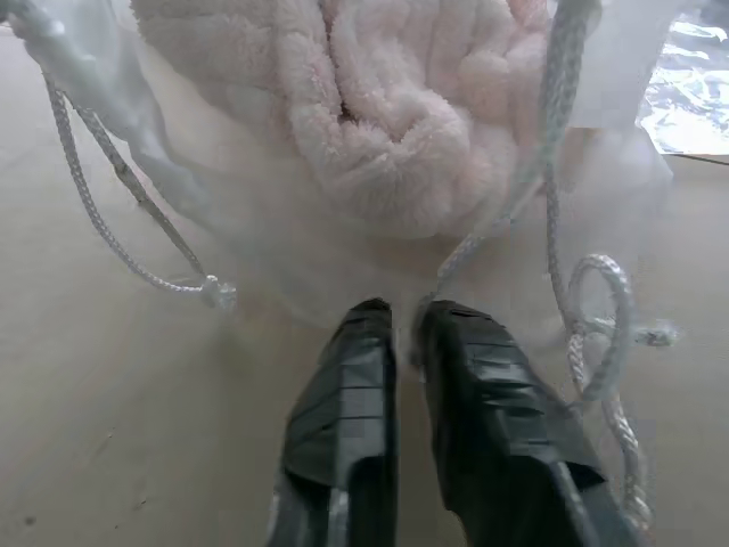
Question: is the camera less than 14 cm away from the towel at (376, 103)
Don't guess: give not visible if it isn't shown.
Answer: Yes.

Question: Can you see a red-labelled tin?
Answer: No.

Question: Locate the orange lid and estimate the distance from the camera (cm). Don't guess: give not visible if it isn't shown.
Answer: not visible

